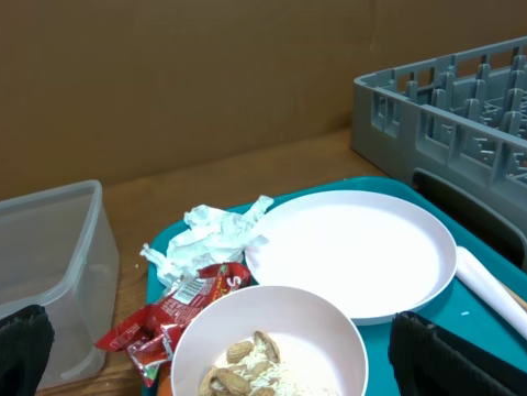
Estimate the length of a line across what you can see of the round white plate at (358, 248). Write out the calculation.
Actual size ≈ 17.6 cm
Opposite edges: (266, 215), (444, 288)
Size in the image = √((444 − 266)² + (288 − 215)²) = 192 px
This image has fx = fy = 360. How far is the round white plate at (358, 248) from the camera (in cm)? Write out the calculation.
Distance = focal length × actual size / size in the image = 360 × 17.6 / 192 = 33.0 cm
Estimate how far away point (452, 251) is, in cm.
29.9
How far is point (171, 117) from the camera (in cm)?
57.5
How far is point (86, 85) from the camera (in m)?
0.535
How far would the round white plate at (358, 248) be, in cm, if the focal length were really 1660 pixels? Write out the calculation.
Distance = focal length × actual size / size in the image = 1660 × 17.6 / 192 = 152.2 cm
